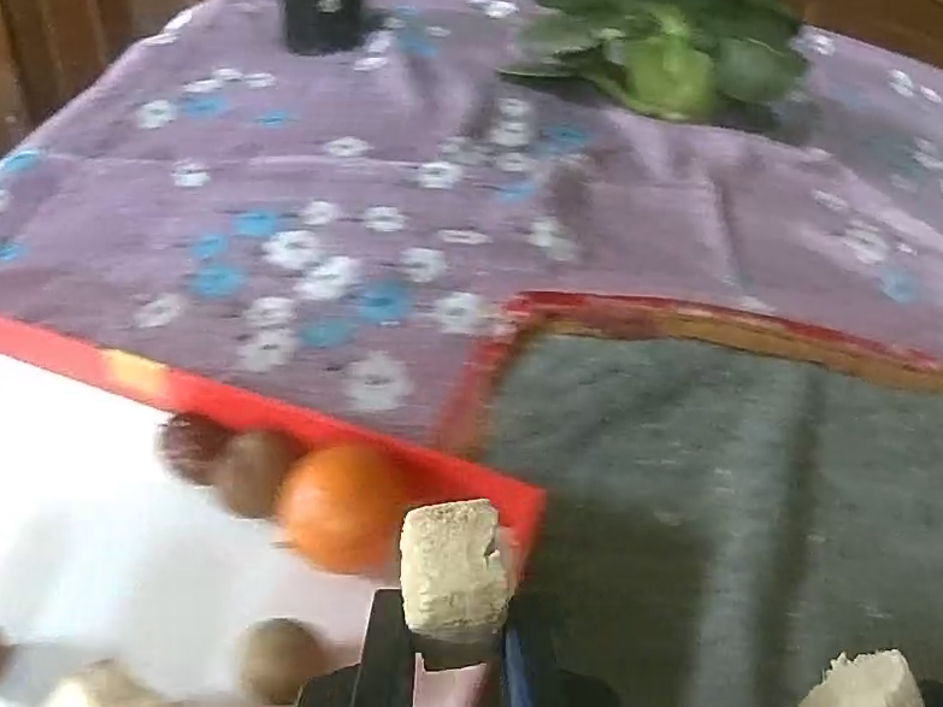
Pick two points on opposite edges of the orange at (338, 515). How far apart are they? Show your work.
Actual size ≈ 3.3 cm
Edges: (320, 567), (363, 446)
Apparent size = √((363 - 320)² + (567 - 446)²) = 128 px
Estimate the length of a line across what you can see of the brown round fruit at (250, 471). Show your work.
Actual size ≈ 2.5 cm
Edges: (232, 510), (271, 430)
Apparent size = √((271 - 232)² + (510 - 430)²) = 89 px
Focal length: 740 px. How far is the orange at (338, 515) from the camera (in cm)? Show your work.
Distance = focal length × actual size / apparent size = 740 × 3.3 / 128 = 19.1 cm
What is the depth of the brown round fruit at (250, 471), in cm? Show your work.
Distance = focal length × actual size / apparent size = 740 × 2.5 / 89 = 20.8 cm
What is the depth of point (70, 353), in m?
0.23
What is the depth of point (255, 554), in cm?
20.5
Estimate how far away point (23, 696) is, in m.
0.17
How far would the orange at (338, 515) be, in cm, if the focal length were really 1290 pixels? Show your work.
Distance = focal length × actual size / apparent size = 1290 × 3.3 / 128 = 33.3 cm
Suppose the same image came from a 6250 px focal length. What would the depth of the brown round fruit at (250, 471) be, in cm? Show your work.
Distance = focal length × actual size / apparent size = 6250 × 2.5 / 89 = 175.6 cm
